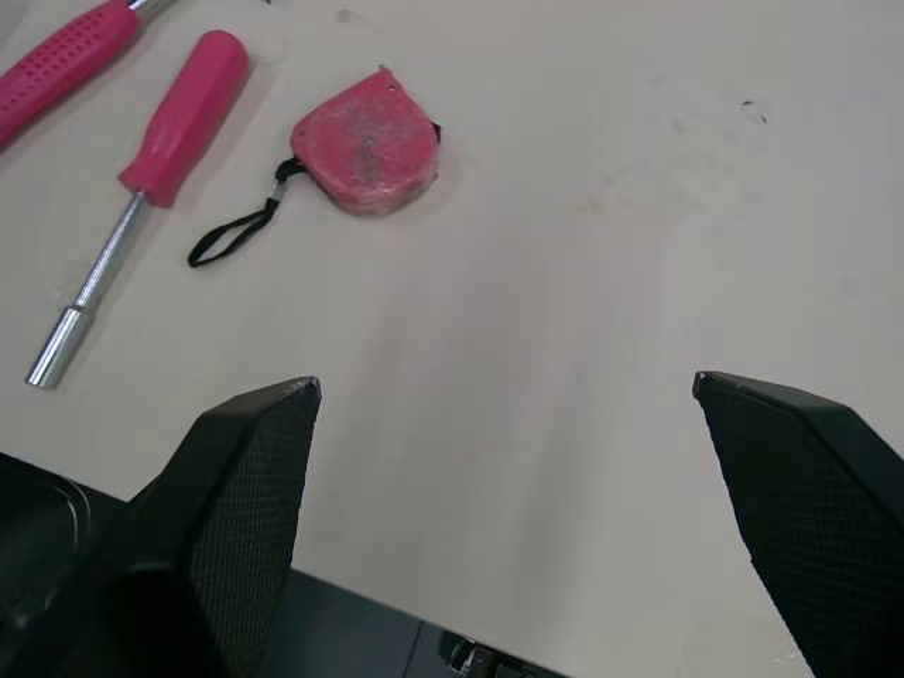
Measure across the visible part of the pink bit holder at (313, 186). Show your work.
Actual size: about 12.7 cm
Edge pixels: (190, 265), (426, 115)
Size in pixels = sqrt((426 - 190)^2 + (265 - 115)^2) = 280 px
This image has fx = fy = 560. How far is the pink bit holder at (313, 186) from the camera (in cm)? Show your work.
Distance from the camera = focal length * actual size / size in pixels = 560 * 12.7 / 280 = 25.4 cm
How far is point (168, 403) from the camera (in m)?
0.227
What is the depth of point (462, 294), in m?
0.250
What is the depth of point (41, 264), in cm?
24.1
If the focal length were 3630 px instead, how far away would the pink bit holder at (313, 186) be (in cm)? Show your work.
Distance from the camera = focal length * actual size / size in pixels = 3630 * 12.7 / 280 = 164.6 cm
